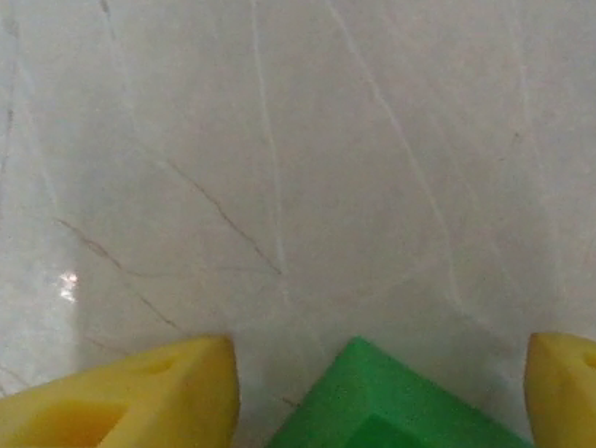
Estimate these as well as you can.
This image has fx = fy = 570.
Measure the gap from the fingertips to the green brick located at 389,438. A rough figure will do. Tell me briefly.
The distance separating the green brick located at 389,438 from the fingertips is 0.02 meters.
